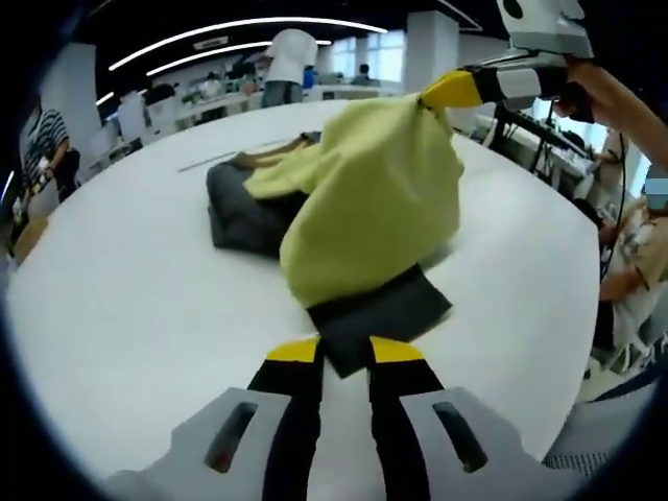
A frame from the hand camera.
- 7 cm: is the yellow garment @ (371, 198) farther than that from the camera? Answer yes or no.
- yes
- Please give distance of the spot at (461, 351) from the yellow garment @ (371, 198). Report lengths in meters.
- 0.110 m
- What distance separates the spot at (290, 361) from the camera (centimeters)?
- 8.5 cm
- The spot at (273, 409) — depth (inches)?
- 2.1 in
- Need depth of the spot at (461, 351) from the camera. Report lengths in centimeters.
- 11.4 cm
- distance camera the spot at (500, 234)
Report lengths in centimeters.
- 20.3 cm
